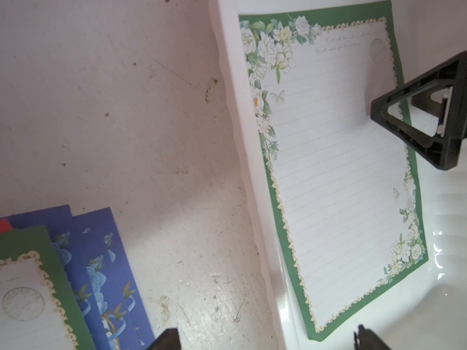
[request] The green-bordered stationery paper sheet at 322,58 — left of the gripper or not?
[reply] No
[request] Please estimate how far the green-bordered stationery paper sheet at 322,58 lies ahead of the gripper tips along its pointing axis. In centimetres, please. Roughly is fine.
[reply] 17
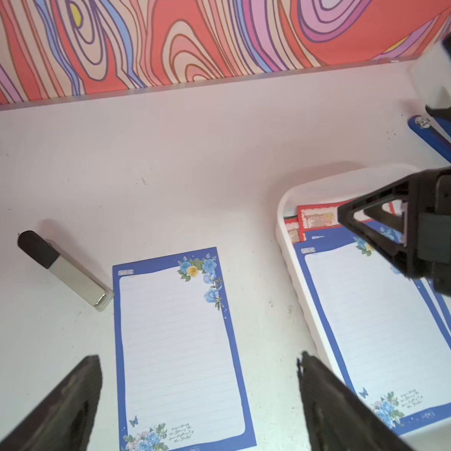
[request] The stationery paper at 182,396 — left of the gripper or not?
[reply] Yes
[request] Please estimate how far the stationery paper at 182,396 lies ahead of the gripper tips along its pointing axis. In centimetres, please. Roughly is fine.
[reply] 14
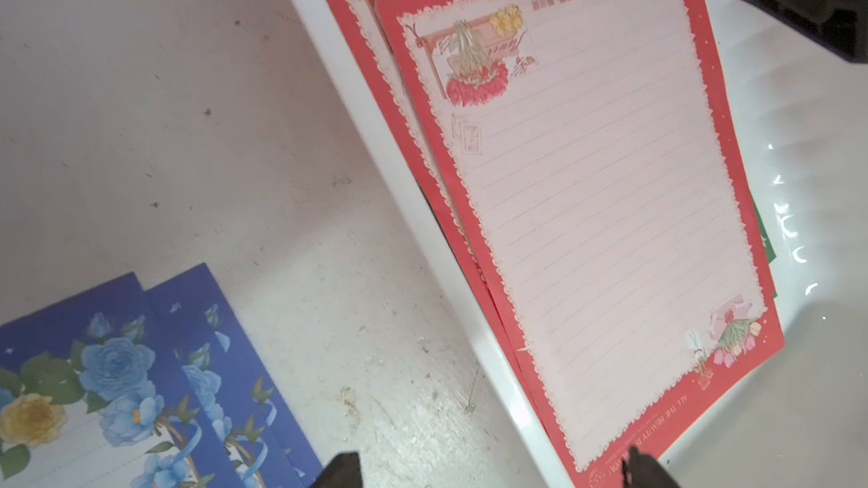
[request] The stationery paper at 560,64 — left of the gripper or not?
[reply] No
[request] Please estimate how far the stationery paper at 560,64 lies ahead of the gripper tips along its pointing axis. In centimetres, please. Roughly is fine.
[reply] 17
